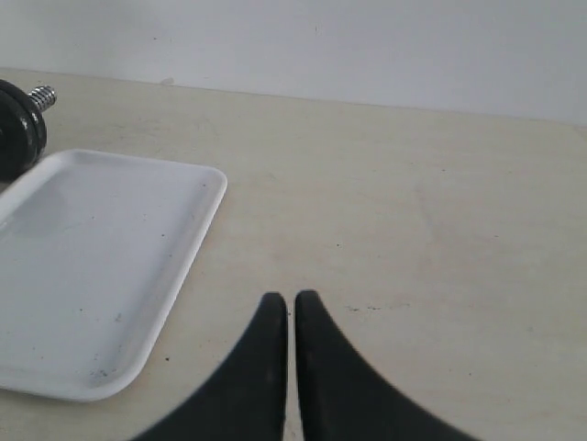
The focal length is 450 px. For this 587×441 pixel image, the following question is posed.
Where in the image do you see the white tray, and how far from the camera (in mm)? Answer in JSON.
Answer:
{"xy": [206, 197], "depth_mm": 450}

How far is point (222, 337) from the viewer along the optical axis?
1.037 feet

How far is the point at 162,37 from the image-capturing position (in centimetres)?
64.3

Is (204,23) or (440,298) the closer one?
(440,298)

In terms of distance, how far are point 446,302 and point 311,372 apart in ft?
1.020

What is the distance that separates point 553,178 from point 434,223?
202 mm

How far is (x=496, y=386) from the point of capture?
303mm

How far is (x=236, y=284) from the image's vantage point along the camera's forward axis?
1.175 feet

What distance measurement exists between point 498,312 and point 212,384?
0.338m

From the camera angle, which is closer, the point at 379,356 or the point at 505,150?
the point at 379,356

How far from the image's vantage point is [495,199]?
0.493 meters

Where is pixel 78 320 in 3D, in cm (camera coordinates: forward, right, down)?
(31.8, -14.9, 8.3)

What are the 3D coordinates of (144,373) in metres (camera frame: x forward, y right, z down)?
(0.289, -0.093, 0.109)

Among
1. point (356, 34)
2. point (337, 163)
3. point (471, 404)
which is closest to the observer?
point (471, 404)

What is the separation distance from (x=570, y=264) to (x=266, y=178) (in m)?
0.303

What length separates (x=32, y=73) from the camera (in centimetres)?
67.7

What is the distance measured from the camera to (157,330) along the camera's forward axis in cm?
30.9

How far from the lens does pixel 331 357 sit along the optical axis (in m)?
0.083
